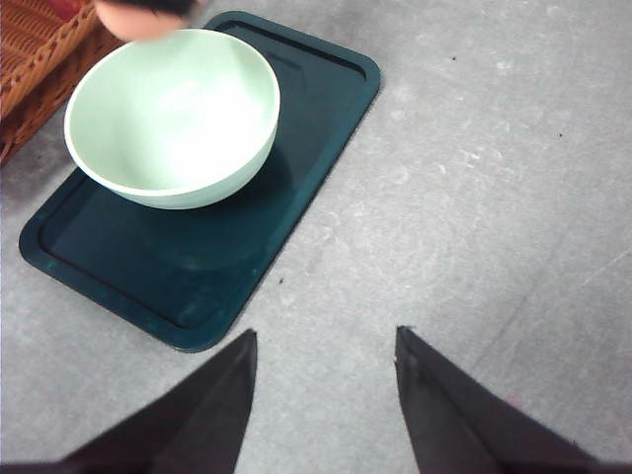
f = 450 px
Q1. Is pixel column 522, row 122 at less than 21 inches from the camera?
A1. Yes

Q2. i need the depth for pixel column 391, row 215
In inches, please. Round it.
A2. 12

Q3. how far away is pixel column 151, row 158 from the camera in this shot
In inches, please. Round it.
A3. 13

Q4. Depth estimate for pixel column 39, row 319, please. In inches, please. Round it.
A4. 11

Q5. What is the distance between the camera and pixel column 240, row 130 (inches)? Round it.
A5. 13

Q6. From where this photo was taken, how far away is pixel column 395, row 274 (inches)? Round it.
A6. 12

Q7. Estimate depth: pixel column 362, row 143. In inches, please. Round it.
A7. 13

